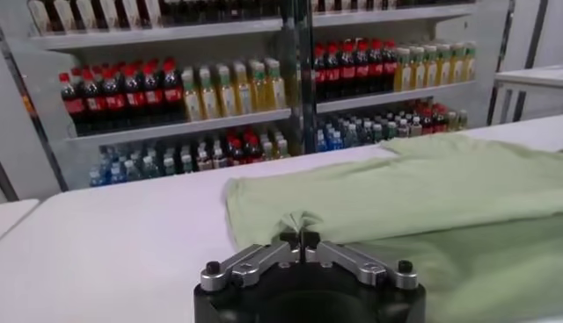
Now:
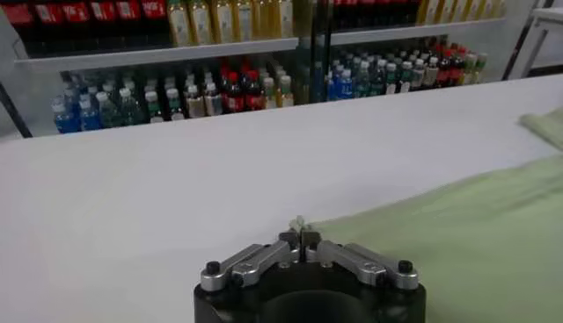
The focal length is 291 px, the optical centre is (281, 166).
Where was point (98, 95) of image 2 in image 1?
[126, 162]
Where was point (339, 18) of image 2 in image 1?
[324, 91]
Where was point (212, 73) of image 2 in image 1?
[220, 140]
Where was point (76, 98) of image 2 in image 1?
[109, 166]
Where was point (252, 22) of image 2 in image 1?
[252, 99]
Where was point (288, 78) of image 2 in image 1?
[285, 142]
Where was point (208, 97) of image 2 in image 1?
[216, 161]
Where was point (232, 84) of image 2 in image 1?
[236, 149]
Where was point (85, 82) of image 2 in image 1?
[118, 152]
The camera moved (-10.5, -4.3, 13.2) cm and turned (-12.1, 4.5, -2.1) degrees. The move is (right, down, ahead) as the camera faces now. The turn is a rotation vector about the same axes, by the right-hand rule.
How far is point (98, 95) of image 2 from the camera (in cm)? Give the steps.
In image 1: (126, 162)
Lens distortion: small
Corrected for the turn = (126, 162) rotated by (12.1, -4.5, 2.1) degrees = (92, 91)
Parallax in x = 92 - 98 = -6 px, too small to triangulate
Depth by eye ≈ 98.5 cm
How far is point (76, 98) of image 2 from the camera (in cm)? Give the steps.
In image 1: (109, 166)
Lens distortion: small
Corrected for the turn = (109, 166) rotated by (12.1, -4.5, 2.1) degrees = (73, 95)
Parallax in x = 73 - 76 = -3 px, too small to triangulate
Depth by eye ≈ 102.8 cm
